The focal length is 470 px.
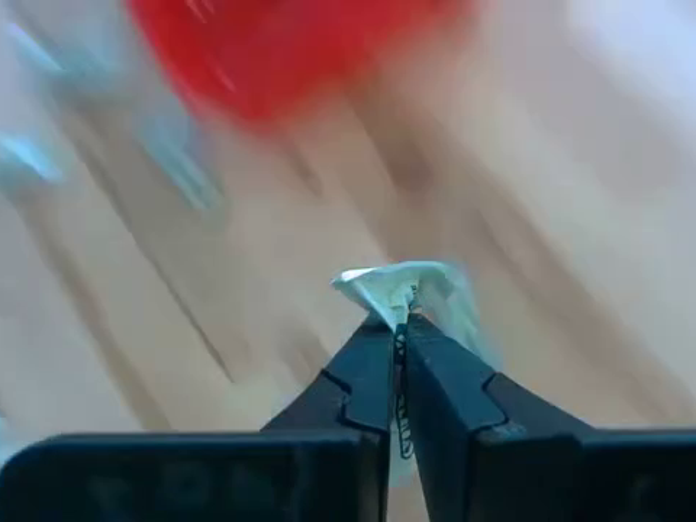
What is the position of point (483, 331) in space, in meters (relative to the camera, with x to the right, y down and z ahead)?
(0.056, 0.029, 0.194)

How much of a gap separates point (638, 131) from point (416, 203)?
10.0 cm

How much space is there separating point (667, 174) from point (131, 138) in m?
0.25

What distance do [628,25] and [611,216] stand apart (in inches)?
3.61

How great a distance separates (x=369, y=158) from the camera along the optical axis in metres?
0.22

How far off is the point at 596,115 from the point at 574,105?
0.01 m

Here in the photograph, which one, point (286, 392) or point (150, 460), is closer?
point (150, 460)

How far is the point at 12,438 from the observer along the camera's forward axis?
222 millimetres

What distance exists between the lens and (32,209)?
0.25 metres

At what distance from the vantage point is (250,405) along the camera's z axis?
206mm

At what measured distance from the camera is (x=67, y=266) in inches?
9.28

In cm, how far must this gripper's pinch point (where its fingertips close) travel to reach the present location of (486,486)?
5.3

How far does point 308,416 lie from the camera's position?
2.44 inches

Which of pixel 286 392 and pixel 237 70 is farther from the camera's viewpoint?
pixel 237 70

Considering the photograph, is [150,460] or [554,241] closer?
[150,460]

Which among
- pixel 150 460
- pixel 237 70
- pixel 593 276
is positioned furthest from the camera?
pixel 237 70

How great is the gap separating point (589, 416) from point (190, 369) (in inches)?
6.63

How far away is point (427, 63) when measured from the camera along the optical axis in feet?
0.73

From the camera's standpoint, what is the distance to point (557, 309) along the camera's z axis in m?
0.19

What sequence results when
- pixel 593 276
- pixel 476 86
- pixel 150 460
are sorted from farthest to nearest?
pixel 476 86, pixel 593 276, pixel 150 460

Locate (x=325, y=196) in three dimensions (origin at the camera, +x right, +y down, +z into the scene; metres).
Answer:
(-0.010, -0.030, 0.219)

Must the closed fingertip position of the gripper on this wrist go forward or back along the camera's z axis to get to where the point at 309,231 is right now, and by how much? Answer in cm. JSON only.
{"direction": "forward", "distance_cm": 10.8}

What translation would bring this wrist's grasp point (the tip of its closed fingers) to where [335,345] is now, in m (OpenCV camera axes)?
(-0.019, 0.018, 0.096)

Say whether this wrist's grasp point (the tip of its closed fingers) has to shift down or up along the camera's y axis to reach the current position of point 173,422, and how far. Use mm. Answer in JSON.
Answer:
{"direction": "down", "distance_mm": 53}

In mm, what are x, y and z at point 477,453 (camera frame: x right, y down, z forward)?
(17, 24, 59)

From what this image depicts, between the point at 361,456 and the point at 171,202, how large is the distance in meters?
0.22

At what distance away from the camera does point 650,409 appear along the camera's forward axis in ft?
0.58
